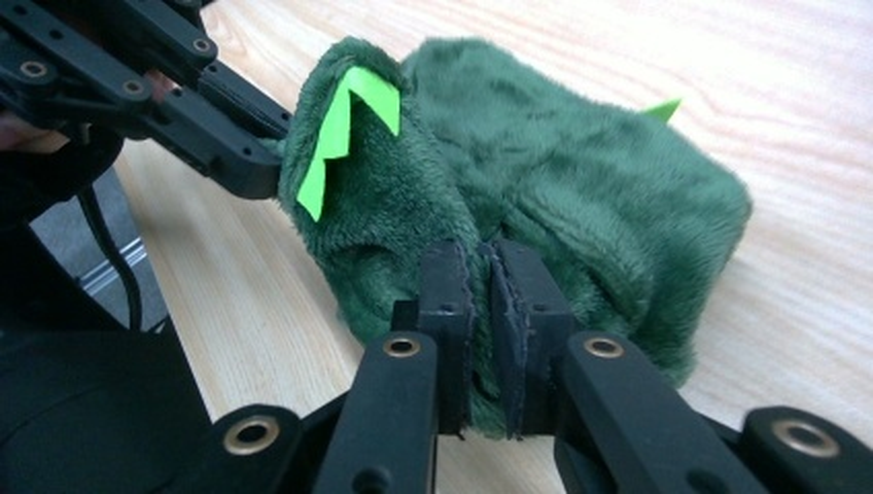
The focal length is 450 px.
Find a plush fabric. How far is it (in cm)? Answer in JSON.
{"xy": [538, 167], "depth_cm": 13.5}
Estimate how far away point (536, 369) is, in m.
0.074
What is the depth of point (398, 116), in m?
0.111
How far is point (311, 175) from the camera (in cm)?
12.0
